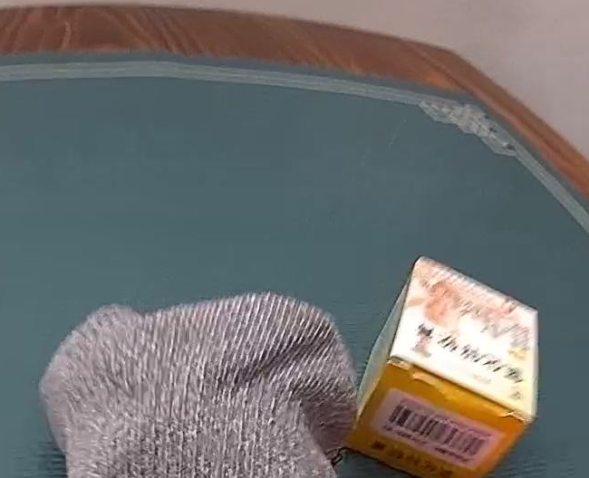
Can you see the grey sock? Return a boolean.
true
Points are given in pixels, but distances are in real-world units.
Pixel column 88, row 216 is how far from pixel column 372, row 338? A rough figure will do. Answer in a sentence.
distance from pixel column 372, row 338 to pixel column 88, row 216 is roughly 0.13m
